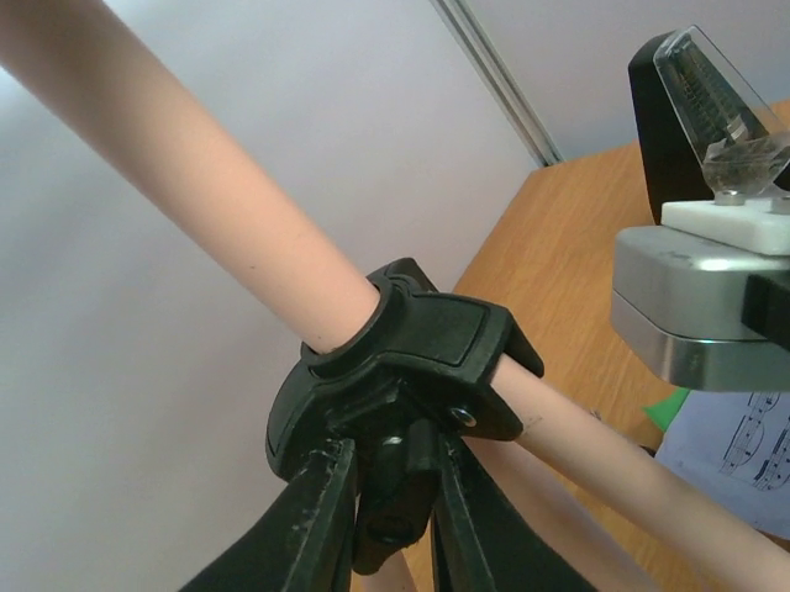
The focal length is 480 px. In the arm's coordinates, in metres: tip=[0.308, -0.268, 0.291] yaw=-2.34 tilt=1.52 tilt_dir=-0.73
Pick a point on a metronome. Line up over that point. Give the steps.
Metronome: at (717, 110)
Spot straight below the gripper: (394, 463)
Error right in the image ≈ 0.203 m
Error up in the image ≈ 0.323 m
Image right, in the arm's axes = (cos(yaw), sin(yaw)) = (cos(-2.34), sin(-2.34)) = (-0.696, -0.718)
Image up, in the arm's axes = (-sin(yaw), cos(yaw)) = (0.718, -0.696)
Move = error right * image right + error up * image up = 0.203 * (-0.696, -0.718) + 0.323 * (0.718, -0.696) = (0.091, -0.371) m
New position = tip + move = (0.308, -0.268) + (0.091, -0.371) = (0.399, -0.639) m
Length of the move = sqrt(0.091^2 + (-0.371)^2) = 0.382 m
Lined up already (within 0.02 m)? 0.382 >= 0.02, so no
